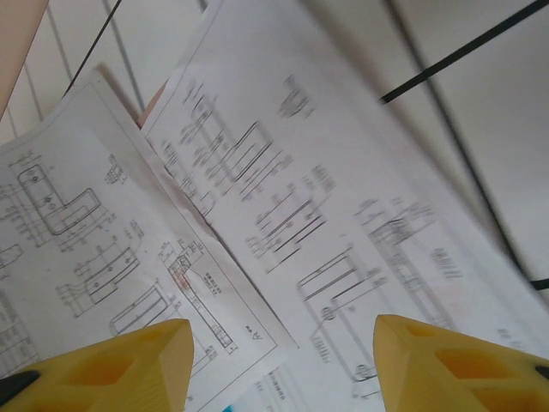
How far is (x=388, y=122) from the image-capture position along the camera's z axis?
0.533ft

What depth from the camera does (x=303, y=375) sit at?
0.700ft

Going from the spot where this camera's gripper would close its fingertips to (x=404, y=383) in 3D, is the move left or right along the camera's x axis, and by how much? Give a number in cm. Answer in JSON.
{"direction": "right", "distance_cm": 2.6}

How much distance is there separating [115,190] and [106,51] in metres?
0.132

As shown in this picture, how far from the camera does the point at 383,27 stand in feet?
0.519

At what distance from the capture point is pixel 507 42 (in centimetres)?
13.2

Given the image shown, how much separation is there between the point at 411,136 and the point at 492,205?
46mm

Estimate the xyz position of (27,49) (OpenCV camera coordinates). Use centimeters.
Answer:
(-30.5, -19.8, 41.6)

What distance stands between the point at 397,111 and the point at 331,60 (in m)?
0.045

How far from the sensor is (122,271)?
28.1cm

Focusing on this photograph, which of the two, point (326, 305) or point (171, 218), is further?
point (171, 218)

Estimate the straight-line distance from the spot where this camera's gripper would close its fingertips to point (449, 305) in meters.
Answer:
0.102

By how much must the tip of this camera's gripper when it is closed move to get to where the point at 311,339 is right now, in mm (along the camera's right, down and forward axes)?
(21, 44, 113)

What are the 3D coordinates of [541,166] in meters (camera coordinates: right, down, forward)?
(0.104, -0.017, 0.130)

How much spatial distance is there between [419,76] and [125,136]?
0.816ft

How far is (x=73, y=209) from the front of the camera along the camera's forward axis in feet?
0.955

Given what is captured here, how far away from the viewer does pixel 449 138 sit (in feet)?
0.485

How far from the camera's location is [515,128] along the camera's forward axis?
13.3 cm

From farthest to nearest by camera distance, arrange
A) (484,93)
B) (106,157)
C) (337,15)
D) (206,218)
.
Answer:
(106,157), (206,218), (337,15), (484,93)

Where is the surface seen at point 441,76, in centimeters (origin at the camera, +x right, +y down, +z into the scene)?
(7.3, -5.8, 14.7)

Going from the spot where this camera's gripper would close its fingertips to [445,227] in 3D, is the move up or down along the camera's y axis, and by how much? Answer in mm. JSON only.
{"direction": "up", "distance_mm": 26}

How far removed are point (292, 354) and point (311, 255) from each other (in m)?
0.069

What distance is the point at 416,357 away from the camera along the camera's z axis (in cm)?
6.6

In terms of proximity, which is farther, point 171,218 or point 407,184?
point 171,218

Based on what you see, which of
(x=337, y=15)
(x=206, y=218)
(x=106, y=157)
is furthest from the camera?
(x=106, y=157)

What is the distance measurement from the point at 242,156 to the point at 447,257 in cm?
13.4

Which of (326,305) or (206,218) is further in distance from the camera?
(206,218)
